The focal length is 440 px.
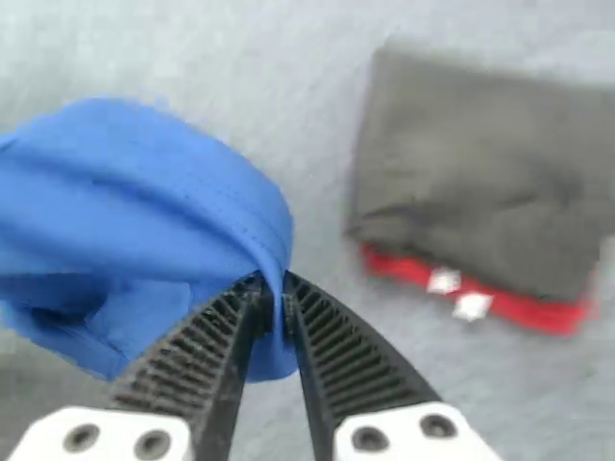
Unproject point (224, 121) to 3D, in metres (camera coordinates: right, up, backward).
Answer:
(-0.057, 0.076, -0.318)

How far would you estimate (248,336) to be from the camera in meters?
0.114

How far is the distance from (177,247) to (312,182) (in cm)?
18.3

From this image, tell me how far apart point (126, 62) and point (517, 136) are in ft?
0.907

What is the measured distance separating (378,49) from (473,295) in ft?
0.640

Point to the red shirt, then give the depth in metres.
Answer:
[544,314], 0.289 metres

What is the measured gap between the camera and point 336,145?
0.321 m

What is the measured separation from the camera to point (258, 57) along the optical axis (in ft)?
1.078

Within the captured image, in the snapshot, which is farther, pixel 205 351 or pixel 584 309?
pixel 584 309

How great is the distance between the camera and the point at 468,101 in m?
0.295

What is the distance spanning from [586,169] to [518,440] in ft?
0.599

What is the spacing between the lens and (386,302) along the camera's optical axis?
0.996ft

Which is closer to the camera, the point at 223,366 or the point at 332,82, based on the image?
the point at 223,366

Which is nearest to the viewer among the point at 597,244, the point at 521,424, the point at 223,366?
the point at 223,366

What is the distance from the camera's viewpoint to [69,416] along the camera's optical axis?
0.247 ft

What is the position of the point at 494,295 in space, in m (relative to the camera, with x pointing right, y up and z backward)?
(0.126, -0.046, -0.288)

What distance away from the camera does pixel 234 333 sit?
10.4 centimetres

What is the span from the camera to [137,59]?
1.057 ft
